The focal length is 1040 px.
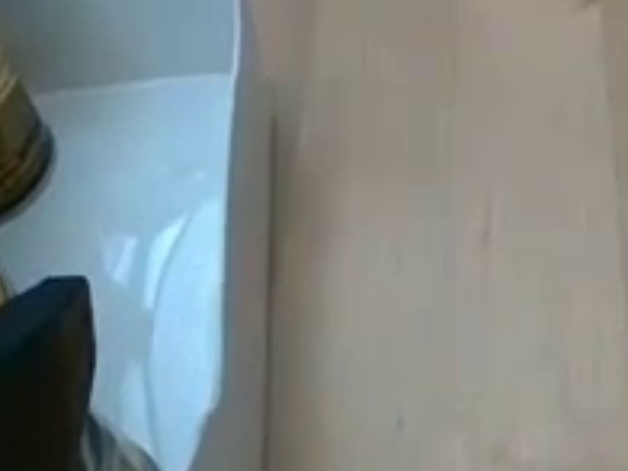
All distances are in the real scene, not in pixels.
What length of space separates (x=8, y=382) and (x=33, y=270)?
0.23 meters

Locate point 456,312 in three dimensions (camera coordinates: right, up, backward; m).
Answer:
(0.038, -0.020, -0.278)

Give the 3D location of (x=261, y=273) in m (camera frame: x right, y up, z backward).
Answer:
(-0.014, -0.010, -0.281)

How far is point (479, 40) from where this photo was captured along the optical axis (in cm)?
33.2

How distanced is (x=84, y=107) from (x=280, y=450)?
137 mm

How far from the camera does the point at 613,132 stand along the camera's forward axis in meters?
0.30

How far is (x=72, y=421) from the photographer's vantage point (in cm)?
10.1

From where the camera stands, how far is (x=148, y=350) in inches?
11.12

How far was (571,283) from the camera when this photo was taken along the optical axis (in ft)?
0.91

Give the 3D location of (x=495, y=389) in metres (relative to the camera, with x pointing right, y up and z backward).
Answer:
(0.045, -0.038, -0.264)

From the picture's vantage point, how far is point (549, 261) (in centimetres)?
28.2

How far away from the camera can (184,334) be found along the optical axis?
0.28m

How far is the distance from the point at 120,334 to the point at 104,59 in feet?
0.32

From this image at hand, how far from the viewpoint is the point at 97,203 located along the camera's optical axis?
0.31 m

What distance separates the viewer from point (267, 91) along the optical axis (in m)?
0.31
